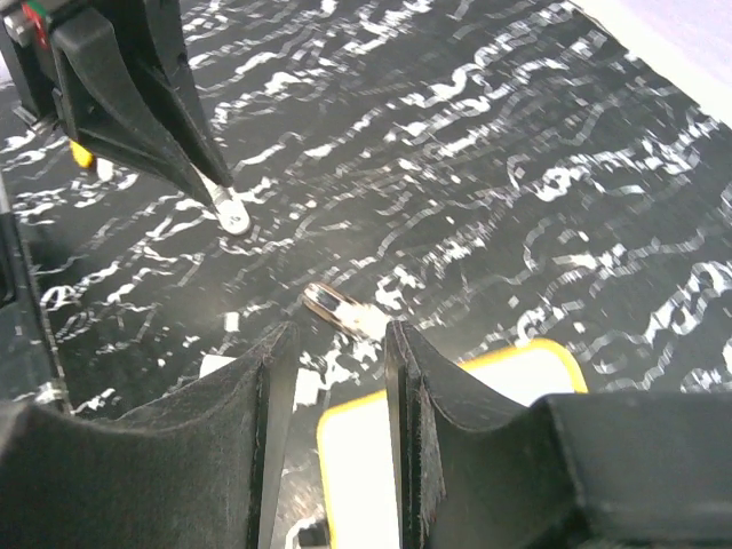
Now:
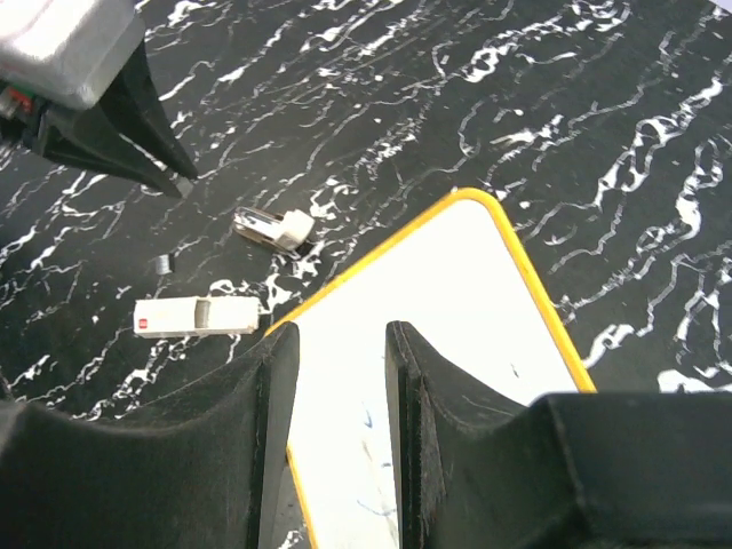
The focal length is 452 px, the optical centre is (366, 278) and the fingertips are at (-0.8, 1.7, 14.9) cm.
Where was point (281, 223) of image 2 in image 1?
[348, 304]
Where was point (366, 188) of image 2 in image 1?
[432, 284]
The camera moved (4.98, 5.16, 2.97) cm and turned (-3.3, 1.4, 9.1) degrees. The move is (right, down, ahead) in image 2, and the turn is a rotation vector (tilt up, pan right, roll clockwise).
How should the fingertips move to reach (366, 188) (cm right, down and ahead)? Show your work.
Match in image 1: (432, 284)
Lens distortion: small
Without the rotation = (432, 284) rotated by (3.3, -1.4, -9.1) degrees = (419, 248)
Disparity in y = 248 − 188 = 60 px
Pixels from centre = 248 − 278 = -30 px
Depth = (focal length × move down − pixels from centre × move ahead) ÷ disparity = (452 × 5.16 − (-30) × 2.97) ÷ 60 = (2332.32 − (-89.1)) ÷ 60 = 2421.42 ÷ 60 = 40.4 cm
Right of the camera = (x − centre x) × depth ÷ focal length = (366 − 366) × 40.4 ÷ 452 = 0.0 cm
Down from the camera = (y − centre y) × depth ÷ focal length = (188 − 278) × 40.4 ÷ 452 = -8.0 cm
From the fingertips = (right, down, depth) − fingertips = (0.0, -8.0, 40.4) − (-0.8, 1.7, 14.9) = (0.8, -9.7, 25.5) cm
Would closing now pinch that exact spot? no
